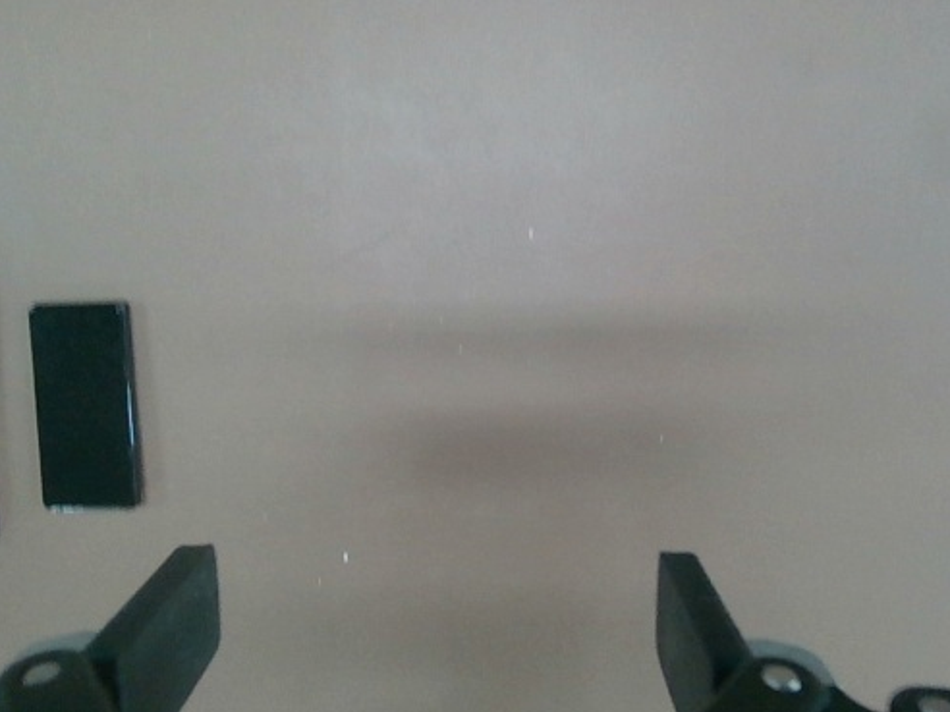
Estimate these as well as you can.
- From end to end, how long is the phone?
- 6.2 in
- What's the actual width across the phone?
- 3.1 in
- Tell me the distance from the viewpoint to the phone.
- 21.7 in
